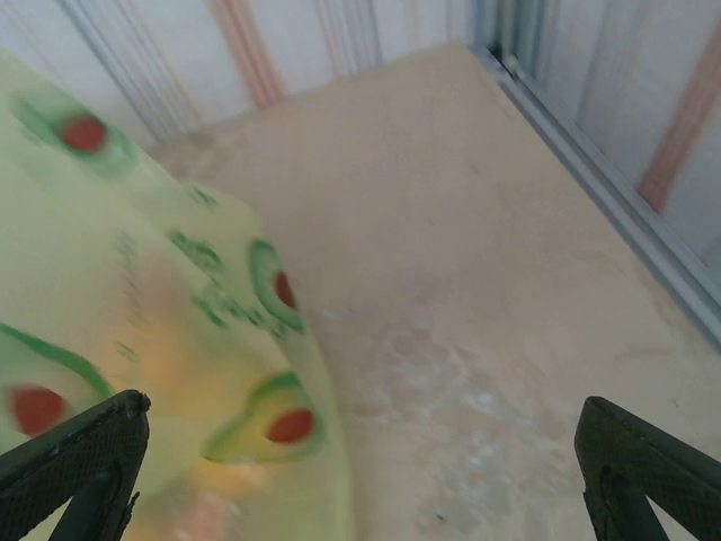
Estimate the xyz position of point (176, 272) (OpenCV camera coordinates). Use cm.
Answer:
(-7.2, 0.2, 17.7)

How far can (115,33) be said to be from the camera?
0.43m

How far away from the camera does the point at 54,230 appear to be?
0.481 ft

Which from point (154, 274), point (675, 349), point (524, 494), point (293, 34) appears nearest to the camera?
point (154, 274)

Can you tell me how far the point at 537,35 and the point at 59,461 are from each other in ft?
1.78

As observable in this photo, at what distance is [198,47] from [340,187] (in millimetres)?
216

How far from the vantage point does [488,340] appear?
0.32 metres

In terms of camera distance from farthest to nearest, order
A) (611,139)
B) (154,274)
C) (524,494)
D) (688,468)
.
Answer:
1. (611,139)
2. (524,494)
3. (154,274)
4. (688,468)

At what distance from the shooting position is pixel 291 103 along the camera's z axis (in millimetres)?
523

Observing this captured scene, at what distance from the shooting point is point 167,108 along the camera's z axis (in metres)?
0.50

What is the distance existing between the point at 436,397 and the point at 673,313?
0.570 feet

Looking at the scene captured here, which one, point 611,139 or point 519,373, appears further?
point 611,139

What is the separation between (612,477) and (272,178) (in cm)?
42.0

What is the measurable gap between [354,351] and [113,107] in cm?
38.8

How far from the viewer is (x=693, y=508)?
0.06 meters

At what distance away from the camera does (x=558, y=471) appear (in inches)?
10.49

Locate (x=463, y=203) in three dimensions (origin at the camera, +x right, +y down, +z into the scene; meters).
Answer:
(0.093, -0.057, 0.392)

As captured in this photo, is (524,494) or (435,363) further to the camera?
(435,363)

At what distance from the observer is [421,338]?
1.086 ft

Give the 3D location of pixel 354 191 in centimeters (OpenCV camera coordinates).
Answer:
(-0.3, -7.3, 42.6)

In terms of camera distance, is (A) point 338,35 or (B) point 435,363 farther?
(A) point 338,35

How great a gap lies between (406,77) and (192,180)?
0.27m

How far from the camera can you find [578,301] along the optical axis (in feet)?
1.06
